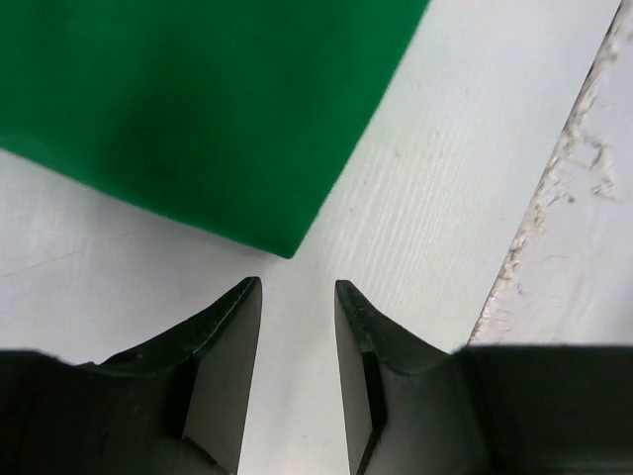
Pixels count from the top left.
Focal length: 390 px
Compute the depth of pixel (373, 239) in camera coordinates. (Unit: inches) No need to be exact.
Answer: 8 in
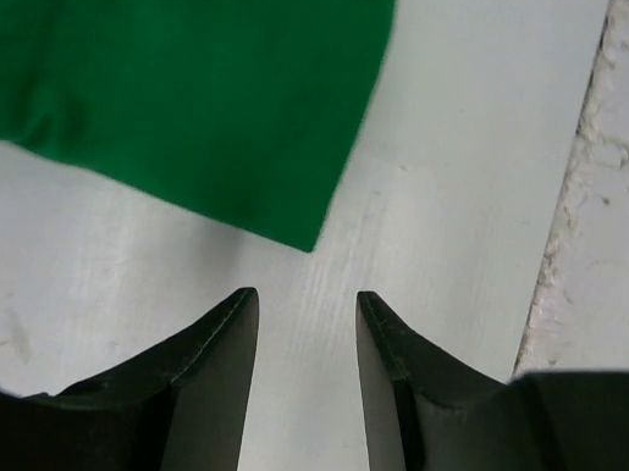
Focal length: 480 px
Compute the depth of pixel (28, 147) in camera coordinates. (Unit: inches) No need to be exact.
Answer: 9 in
